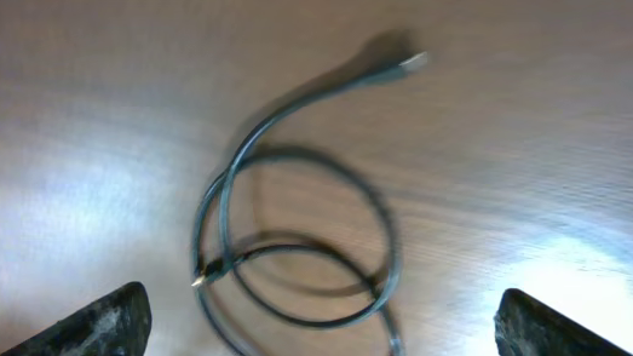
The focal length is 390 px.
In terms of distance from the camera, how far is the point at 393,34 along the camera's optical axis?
0.198m

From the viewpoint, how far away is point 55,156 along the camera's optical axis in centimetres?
31.8

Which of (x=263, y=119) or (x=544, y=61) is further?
(x=263, y=119)

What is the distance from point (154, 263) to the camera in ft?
1.063

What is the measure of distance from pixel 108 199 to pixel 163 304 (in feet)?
0.329

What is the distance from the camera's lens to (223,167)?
26.5 centimetres

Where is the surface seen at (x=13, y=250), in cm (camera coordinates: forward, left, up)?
(38.6, 29.2, -6.9)

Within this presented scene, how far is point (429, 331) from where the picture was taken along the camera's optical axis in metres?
0.257

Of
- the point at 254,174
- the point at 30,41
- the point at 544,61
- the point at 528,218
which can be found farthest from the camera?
the point at 30,41

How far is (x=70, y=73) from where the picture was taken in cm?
28.1

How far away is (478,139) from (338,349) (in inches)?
7.22

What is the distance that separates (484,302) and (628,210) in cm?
9.2

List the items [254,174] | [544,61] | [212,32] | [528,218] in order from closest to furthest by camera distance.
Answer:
[544,61], [528,218], [212,32], [254,174]

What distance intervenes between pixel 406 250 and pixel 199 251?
15.6cm

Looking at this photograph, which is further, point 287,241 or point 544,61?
point 287,241

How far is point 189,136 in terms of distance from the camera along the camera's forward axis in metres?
0.265

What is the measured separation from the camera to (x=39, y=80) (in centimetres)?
29.3

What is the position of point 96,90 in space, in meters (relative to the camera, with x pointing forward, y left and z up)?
(0.278, 0.155, 0.062)

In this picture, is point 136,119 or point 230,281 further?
point 230,281

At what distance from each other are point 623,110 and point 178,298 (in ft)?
1.071

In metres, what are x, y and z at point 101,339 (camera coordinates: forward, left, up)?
(0.076, 0.041, -0.031)

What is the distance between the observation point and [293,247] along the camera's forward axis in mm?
267

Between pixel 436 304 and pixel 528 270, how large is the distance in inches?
2.34
